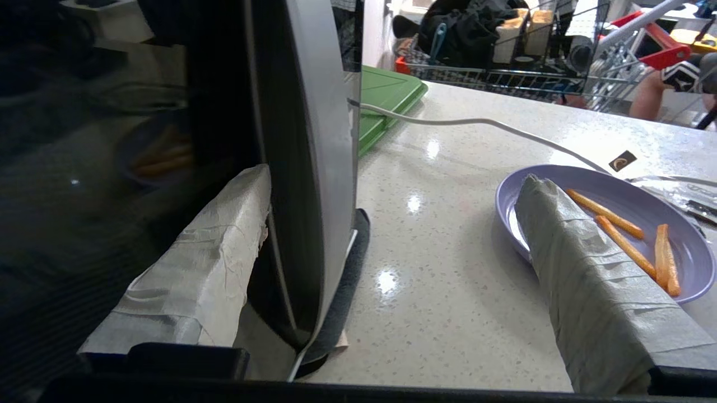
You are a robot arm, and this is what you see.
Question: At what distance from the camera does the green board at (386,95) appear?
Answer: 0.564 m

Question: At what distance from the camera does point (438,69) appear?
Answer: 1.028 m

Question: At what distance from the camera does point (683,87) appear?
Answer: 1.618 m

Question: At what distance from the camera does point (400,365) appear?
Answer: 0.266 m

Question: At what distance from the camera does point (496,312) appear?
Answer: 0.306 m

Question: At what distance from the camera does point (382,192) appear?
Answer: 0.425 m

